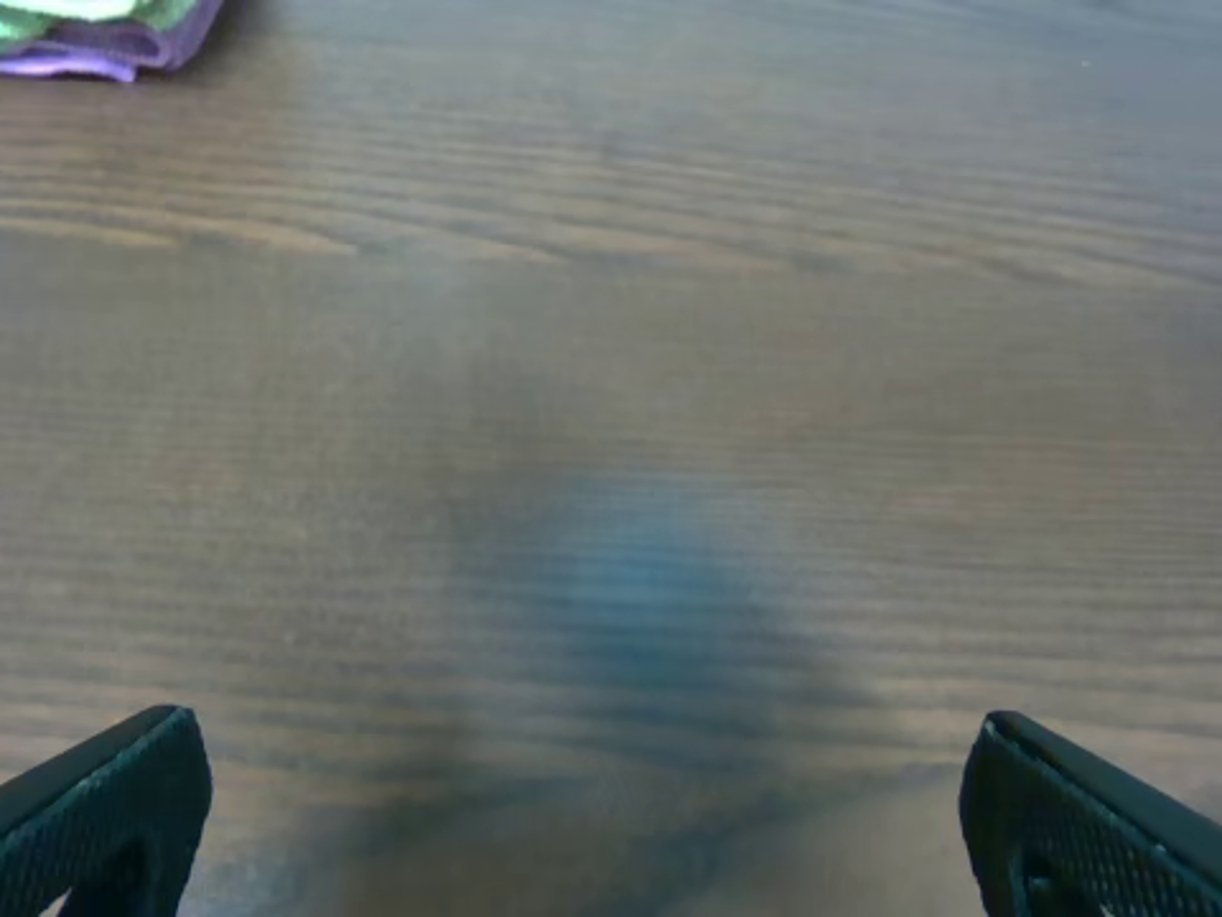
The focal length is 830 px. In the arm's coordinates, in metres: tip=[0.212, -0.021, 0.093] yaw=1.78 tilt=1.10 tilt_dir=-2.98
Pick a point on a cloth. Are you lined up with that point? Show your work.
Cloth: pixel (90, 49)
Spot straight below the gripper: (523, 902)
Offset right in the image ≈ -0.187 m
Offset up in the image ≈ 0.290 m
Image right, in the arm's axes = (cos(yaw), sin(yaw)) = (cos(1.78), sin(1.78)) = (-0.208, 0.978)
Image up, in the arm's axes = (-sin(yaw), cos(yaw)) = (-0.978, -0.208)
Move = offset right * image right + offset up * image up = -0.187 * (-0.208, 0.978) + 0.290 * (-0.978, -0.208) = (-0.245, -0.243) m
Target = tip + move = (0.212, -0.021) + (-0.245, -0.243) = (-0.033, -0.264) m
Distance to move = sqrt((-0.245)^2 + (-0.243)^2) = 0.345 m
Lined up (within 0.02 m)? 0.345 >= 0.02, so no
